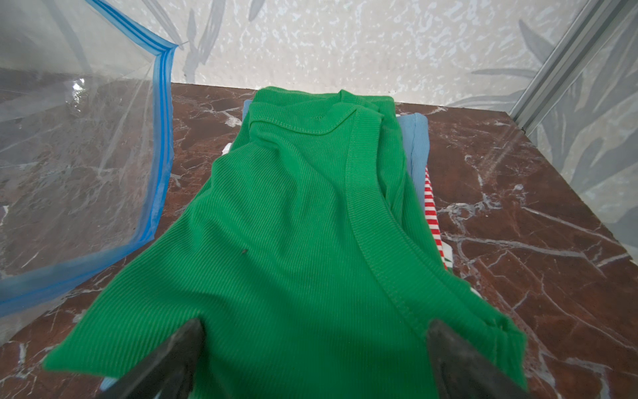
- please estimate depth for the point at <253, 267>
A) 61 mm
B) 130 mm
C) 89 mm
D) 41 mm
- B
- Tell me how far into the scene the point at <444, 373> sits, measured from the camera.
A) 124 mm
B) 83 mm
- B
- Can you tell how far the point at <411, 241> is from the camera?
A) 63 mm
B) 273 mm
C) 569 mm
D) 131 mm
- D
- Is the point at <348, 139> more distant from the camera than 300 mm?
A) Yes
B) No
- B
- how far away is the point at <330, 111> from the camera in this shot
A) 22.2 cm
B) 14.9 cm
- A
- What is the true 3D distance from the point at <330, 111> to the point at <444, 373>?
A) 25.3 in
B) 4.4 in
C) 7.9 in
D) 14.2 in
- C
